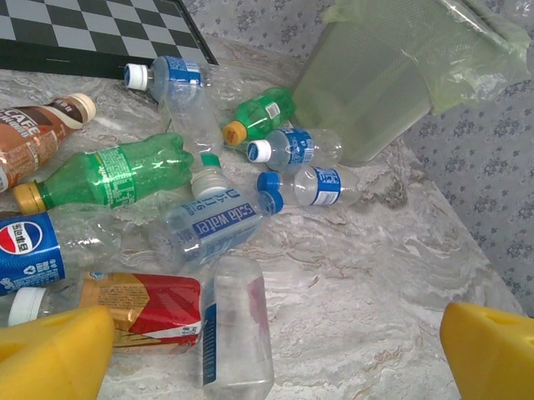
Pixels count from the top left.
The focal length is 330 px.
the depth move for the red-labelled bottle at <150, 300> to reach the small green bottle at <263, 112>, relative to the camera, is farther
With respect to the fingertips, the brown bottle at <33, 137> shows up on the left side of the frame.
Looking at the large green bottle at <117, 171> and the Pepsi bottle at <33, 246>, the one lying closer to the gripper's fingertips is the Pepsi bottle.
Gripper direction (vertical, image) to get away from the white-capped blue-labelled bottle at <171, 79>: down.
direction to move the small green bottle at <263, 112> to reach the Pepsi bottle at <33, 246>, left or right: left
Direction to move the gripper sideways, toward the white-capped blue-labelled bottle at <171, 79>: left.
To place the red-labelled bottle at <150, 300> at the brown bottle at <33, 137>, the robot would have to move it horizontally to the left in the image.
